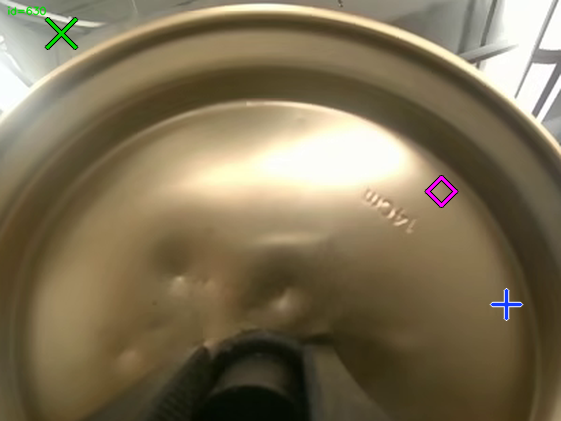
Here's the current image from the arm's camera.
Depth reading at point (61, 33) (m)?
2.17 m

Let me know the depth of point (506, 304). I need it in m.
0.13 m

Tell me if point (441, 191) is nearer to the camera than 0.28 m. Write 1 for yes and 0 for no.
1

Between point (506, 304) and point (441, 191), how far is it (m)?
0.03 m

